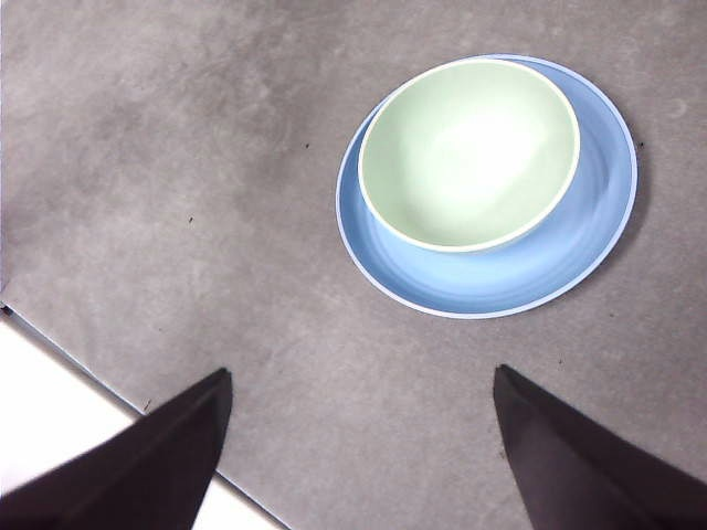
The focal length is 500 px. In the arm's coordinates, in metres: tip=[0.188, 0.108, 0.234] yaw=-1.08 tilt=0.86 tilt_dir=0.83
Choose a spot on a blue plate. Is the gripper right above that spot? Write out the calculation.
Blue plate: pixel (512, 278)
Going straight down, the gripper lands at: (484, 449)
Gap right in the image ~ 0.029 m
Gap up in the image ~ 0.105 m
Image right, in the arm's axes = (cos(yaw), sin(yaw)) = (cos(-1.08), sin(-1.08)) = (0.471, -0.882)
Image up, in the arm's axes = (-sin(yaw), cos(yaw)) = (0.882, 0.471)
Move = gap right * image right + gap up * image up = 0.029 * (0.471, -0.882) + 0.105 * (0.882, 0.471) = (0.106, 0.024) m
New position = tip + move = (0.188, 0.108) + (0.106, 0.024) = (0.294, 0.132) m
Length of the move = sqrt(0.106**2 + 0.024**2) = 0.109 m
Lined up (within 0.02 m)? 0.109 >= 0.02, so no
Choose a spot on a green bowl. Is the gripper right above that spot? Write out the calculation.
Green bowl: pixel (470, 155)
Going straight down, the gripper lands at: (484, 449)
Gap right in the image ~ 0.010 m, after correcting for the viewing angle (in raw pixels, the point is left of the landing spot)
Gap up in the image ~ 0.207 m
Image right, in the arm's axes = (cos(yaw), sin(yaw)) = (cos(-1.08), sin(-1.08)) = (0.471, -0.882)
Image up, in the arm's axes = (-sin(yaw), cos(yaw)) = (0.882, 0.471)
Move = gap right * image right + gap up * image up = 0.010 * (0.471, -0.882) + 0.207 * (0.882, 0.471) = (0.187, 0.089) m
New position = tip + move = (0.188, 0.108) + (0.187, 0.089) = (0.375, 0.197) m
Length of the move = sqrt(0.187**2 + 0.089**2) = 0.207 m
Lined up (within 0.02 m)? 0.207 >= 0.02, so no
